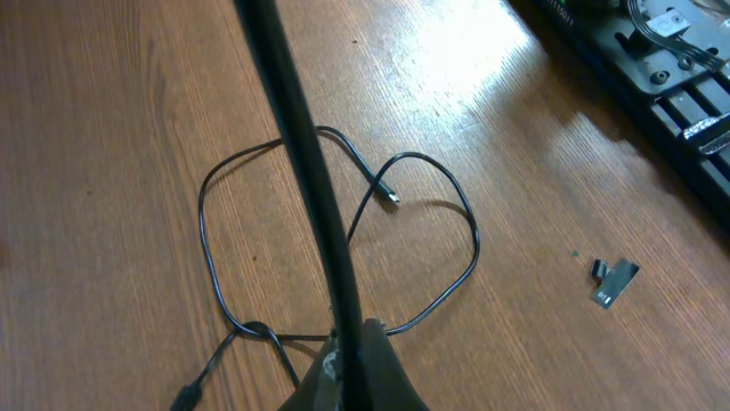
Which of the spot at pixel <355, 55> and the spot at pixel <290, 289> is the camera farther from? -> the spot at pixel <355, 55>
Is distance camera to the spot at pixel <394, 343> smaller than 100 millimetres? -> no
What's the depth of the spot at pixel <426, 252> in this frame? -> 261 millimetres
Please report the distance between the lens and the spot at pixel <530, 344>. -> 234 millimetres
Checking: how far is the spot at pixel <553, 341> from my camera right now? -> 233 millimetres
